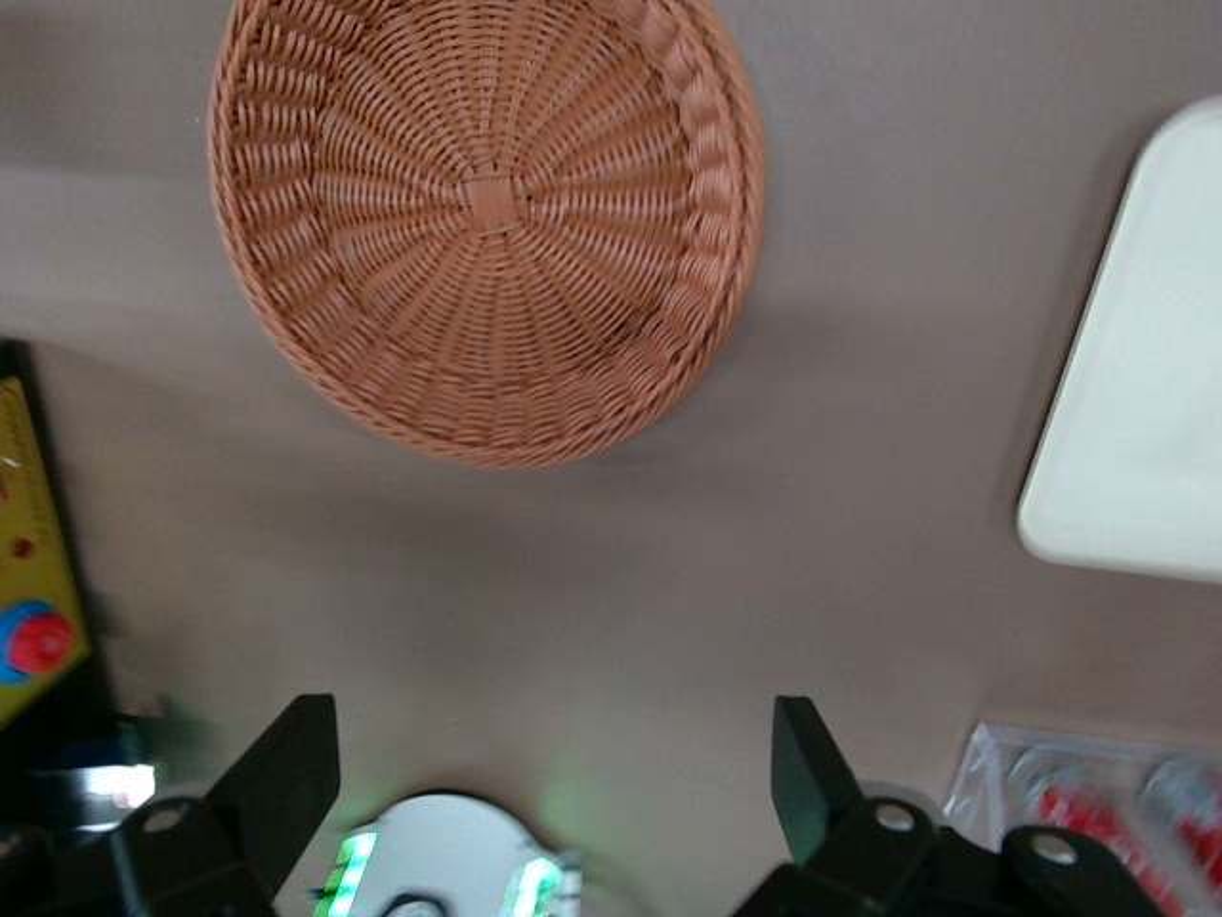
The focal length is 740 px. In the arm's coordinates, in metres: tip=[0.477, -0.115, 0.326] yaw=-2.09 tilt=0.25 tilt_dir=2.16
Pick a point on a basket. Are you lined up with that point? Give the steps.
Basket: pixel (631, 344)
Going straight down, the gripper lands at: (646, 372)
Offset right in the picture ≈ -0.011 m
Offset up in the picture ≈ 0.011 m
Picture right, in the arm's axes = (cos(yaw), sin(yaw)) = (cos(-2.09), sin(-2.09)) = (-0.496, -0.868)
Picture up, in the arm's axes = (-sin(yaw), cos(yaw)) = (0.868, -0.496)
Move = offset right × picture right + offset up × picture up = -0.011 × (-0.496, -0.868) + 0.011 × (0.868, -0.496) = (0.015, 0.004) m
Goal = tip + move = (0.477, -0.115) + (0.015, 0.004) = (0.492, -0.111) m
Length of the move = √(0.015² + 0.004²) = 0.016 m
Lined up (within 0.02 m)? 0.016 < 0.02, so yes
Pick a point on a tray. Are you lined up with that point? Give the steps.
Tray: pixel (1146, 421)
Going straight down, the gripper lands at: (646, 372)
Offset right in the picture ≈ 0.302 m
Offset up in the picture ≈ -0.035 m
Picture right, in the arm's axes = (cos(yaw), sin(yaw)) = (cos(-2.09), sin(-2.09)) = (-0.496, -0.868)
Picture up, in the arm's axes = (-sin(yaw), cos(yaw)) = (0.868, -0.496)
Move = offset right × picture right + offset up × picture up = 0.302 × (-0.496, -0.868) + (-0.035) × (0.868, -0.496) = (-0.180, -0.245) m
Goal = tip + move = (0.477, -0.115) + (-0.180, -0.245) = (0.297, -0.360) m
Length of the move = √((-0.180)² + (-0.245)²) = 0.304 m
Lined up (within 0.02 m)? 0.304 ≥ 0.02, so no
